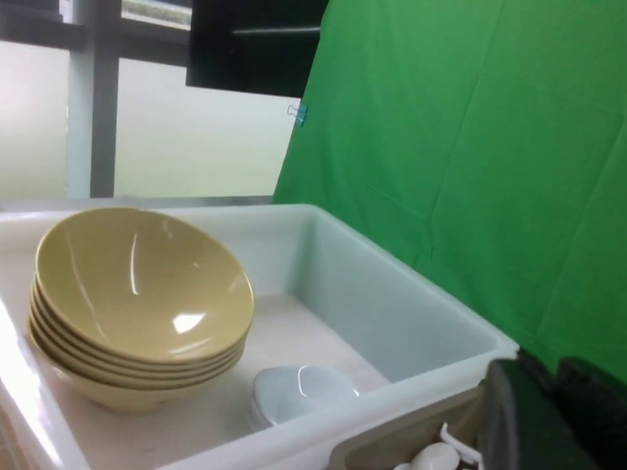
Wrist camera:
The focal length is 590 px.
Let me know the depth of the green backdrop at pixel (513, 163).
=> About 68.7 centimetres.
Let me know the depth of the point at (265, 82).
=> About 104.6 centimetres.
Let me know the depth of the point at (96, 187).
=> About 184.0 centimetres.
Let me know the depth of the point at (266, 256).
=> About 87.9 centimetres.
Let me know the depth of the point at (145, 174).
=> About 199.3 centimetres.
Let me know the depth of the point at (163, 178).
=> About 203.7 centimetres.
